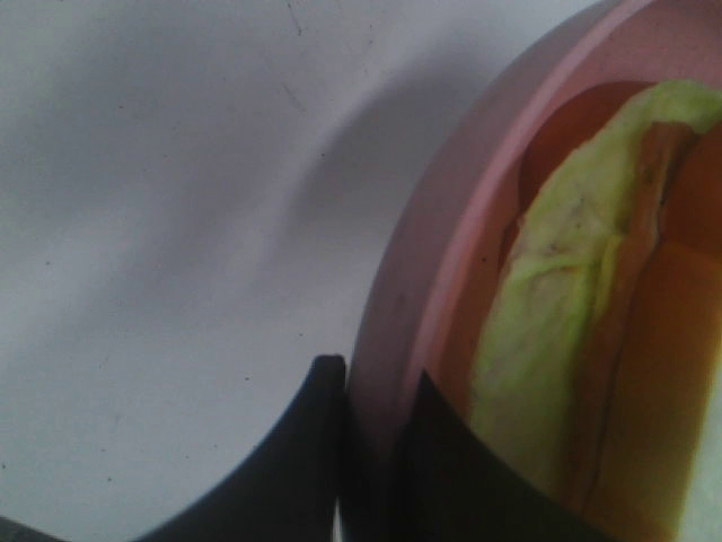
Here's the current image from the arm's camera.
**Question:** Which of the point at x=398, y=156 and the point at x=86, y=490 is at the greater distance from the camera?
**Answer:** the point at x=398, y=156

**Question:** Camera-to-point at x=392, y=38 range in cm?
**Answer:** 22.2 cm

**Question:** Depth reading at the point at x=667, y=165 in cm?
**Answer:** 12.1 cm

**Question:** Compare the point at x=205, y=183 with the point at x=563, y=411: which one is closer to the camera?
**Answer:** the point at x=563, y=411

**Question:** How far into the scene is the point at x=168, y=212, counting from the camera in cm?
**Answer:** 18.9 cm

